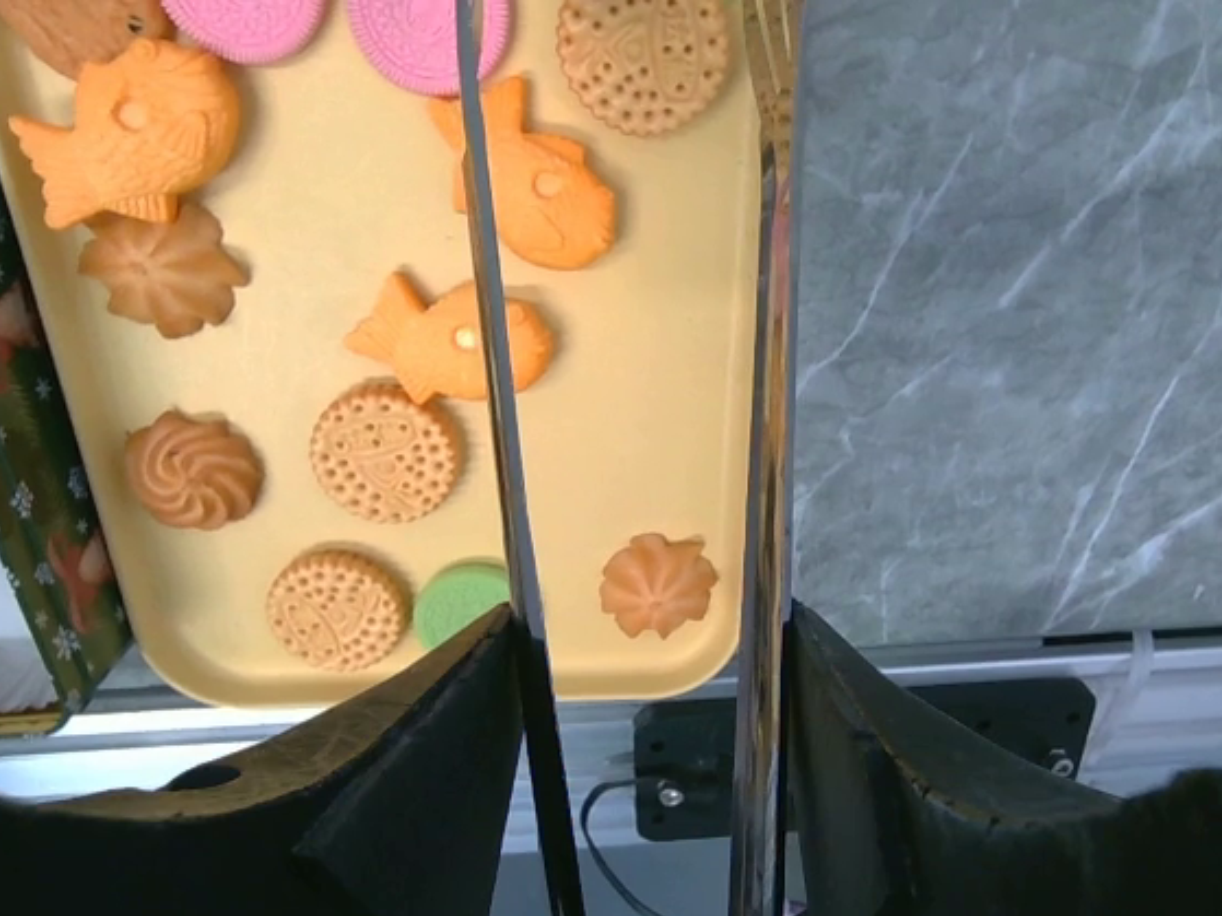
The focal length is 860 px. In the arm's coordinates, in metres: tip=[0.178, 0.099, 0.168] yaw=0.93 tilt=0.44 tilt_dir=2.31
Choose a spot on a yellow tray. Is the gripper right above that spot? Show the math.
Yellow tray: at (333, 197)
Where the gripper would land: (633, 374)
Offset right in the image: about -0.088 m
Offset up in the image: about 0.058 m
Image right, in the arm's axes = (cos(yaw), sin(yaw)) = (cos(0.93), sin(0.93)) = (0.598, 0.802)
Image up, in the arm's axes = (-sin(yaw), cos(yaw)) = (-0.802, 0.598)
Move = offset right * image right + offset up * image up = -0.088 * (0.598, 0.802) + 0.058 * (-0.802, 0.598) = (-0.099, -0.036) m
New position = tip + move = (0.178, 0.099) + (-0.099, -0.036) = (0.079, 0.063) m
Distance to move = sqrt((-0.099)^2 + (-0.036)^2) = 0.105 m
Lined up (within 0.02 m)? 0.105 >= 0.02, so no
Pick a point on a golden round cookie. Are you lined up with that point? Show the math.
Golden round cookie: at (383, 449)
Where the gripper would land: (633, 374)
Offset right in the image: about -0.084 m
Offset up in the image: about -0.020 m
Image right, in the arm's axes = (cos(yaw), sin(yaw)) = (cos(0.93), sin(0.93)) = (0.598, 0.802)
Image up, in the arm's axes = (-sin(yaw), cos(yaw)) = (-0.802, 0.598)
Move = offset right * image right + offset up * image up = -0.084 * (0.598, 0.802) + (-0.020) * (-0.802, 0.598) = (-0.034, -0.079) m
New position = tip + move = (0.178, 0.099) + (-0.034, -0.079) = (0.144, 0.020) m
Distance to move = sqrt((-0.034)^2 + (-0.079)^2) = 0.086 m
Lined up (within 0.02 m)? 0.086 >= 0.02, so no
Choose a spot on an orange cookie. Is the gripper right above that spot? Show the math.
Orange cookie: at (645, 64)
Where the gripper would land: (633, 374)
Offset right in the image: about 0.007 m
Offset up in the image: about 0.093 m
Image right, in the arm's axes = (cos(yaw), sin(yaw)) = (cos(0.93), sin(0.93)) = (0.598, 0.802)
Image up, in the arm's axes = (-sin(yaw), cos(yaw)) = (-0.802, 0.598)
Move = offset right * image right + offset up * image up = 0.007 * (0.598, 0.802) + 0.093 * (-0.802, 0.598) = (-0.070, 0.061) m
New position = tip + move = (0.178, 0.099) + (-0.070, 0.061) = (0.108, 0.160) m
Distance to move = sqrt((-0.070)^2 + 0.061^2) = 0.093 m
Lined up (within 0.02 m)? 0.093 >= 0.02, so no
